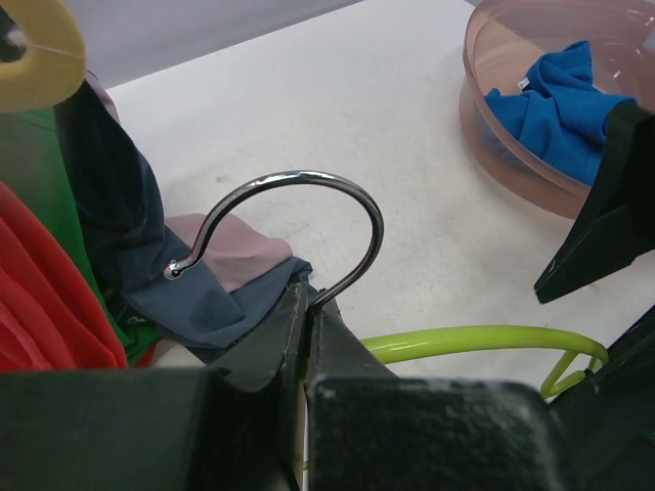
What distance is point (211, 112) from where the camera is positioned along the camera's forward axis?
60.1 centimetres

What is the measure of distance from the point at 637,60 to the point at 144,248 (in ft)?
2.54

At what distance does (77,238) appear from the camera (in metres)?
0.29

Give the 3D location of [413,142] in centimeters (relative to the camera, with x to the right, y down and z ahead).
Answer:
(12.9, -15.6, 58.3)

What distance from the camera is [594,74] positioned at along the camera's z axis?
0.66 meters

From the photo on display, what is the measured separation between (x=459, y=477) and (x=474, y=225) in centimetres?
51.7

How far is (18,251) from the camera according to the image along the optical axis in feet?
0.49

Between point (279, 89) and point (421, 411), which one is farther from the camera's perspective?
point (279, 89)

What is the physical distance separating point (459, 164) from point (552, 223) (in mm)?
145

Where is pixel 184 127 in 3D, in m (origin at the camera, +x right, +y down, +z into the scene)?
(-0.204, -0.178, 0.582)

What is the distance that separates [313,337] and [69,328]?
0.17 meters

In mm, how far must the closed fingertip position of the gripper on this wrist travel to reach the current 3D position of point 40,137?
200

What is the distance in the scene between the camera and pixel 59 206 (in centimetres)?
26.6

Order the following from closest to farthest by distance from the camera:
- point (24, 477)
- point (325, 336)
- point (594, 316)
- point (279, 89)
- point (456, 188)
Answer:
1. point (24, 477)
2. point (325, 336)
3. point (594, 316)
4. point (456, 188)
5. point (279, 89)

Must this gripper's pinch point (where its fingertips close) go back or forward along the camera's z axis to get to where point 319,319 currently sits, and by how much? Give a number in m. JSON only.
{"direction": "back", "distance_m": 0.043}

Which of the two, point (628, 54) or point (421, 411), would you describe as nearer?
point (421, 411)

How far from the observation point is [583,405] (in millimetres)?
403

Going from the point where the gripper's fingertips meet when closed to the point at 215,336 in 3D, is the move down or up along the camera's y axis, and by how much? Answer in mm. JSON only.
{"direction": "down", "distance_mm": 61}

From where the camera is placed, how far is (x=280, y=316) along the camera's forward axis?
10.9 centimetres

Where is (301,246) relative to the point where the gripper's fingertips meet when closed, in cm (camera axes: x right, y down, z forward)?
(-2.4, -2.2, 33.6)

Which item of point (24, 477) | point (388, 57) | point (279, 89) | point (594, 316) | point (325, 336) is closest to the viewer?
point (24, 477)

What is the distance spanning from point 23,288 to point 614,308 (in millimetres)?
549

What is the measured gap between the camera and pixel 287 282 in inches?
17.08

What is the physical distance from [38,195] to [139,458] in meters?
0.29

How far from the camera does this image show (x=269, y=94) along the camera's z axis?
2.056 ft

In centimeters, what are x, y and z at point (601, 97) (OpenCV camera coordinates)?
(36.2, -20.0, 52.1)

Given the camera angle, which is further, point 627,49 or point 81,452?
point 627,49
